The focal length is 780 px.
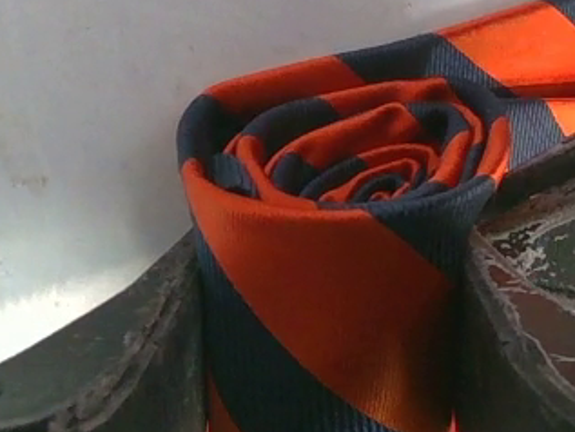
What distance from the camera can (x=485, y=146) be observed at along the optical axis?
14.0 centimetres

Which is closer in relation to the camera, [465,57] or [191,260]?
[191,260]

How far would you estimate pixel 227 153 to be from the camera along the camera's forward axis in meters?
0.131

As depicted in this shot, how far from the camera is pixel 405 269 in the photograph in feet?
0.357

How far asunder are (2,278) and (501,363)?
89 mm

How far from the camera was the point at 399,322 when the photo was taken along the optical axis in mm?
112

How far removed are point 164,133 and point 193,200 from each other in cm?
3.5

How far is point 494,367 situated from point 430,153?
0.158 feet

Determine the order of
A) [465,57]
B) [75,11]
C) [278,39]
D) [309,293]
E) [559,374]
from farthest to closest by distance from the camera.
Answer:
[465,57], [278,39], [75,11], [309,293], [559,374]

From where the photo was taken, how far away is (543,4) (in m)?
0.183

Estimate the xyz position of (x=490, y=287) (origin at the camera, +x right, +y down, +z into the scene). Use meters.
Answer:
(0.028, 0.010, 0.106)

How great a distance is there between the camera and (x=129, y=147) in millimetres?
145

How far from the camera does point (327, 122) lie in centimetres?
14.9

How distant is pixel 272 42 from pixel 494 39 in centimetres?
5.7

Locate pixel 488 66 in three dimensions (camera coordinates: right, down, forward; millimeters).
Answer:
(48, -35, 178)

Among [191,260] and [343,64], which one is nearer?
[191,260]

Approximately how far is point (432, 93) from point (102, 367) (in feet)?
0.335

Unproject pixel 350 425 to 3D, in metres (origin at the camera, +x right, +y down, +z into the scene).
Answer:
(0.010, 0.030, 0.117)

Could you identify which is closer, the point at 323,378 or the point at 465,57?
the point at 323,378

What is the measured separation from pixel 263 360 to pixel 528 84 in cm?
10.9

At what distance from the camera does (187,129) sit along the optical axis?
13.7 centimetres

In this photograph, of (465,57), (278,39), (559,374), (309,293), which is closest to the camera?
(559,374)

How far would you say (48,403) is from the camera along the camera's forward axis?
2.83 inches
